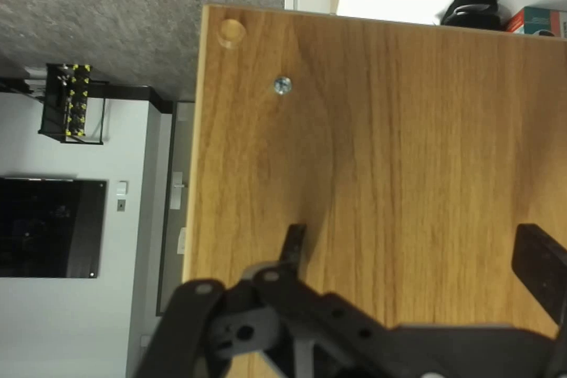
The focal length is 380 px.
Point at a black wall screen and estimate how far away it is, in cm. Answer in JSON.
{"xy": [48, 226], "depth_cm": 310.9}
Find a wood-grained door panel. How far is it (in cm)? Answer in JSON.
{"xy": [442, 130], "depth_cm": 17.7}
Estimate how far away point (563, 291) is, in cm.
12.6
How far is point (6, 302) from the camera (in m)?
2.995
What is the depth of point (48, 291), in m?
3.060
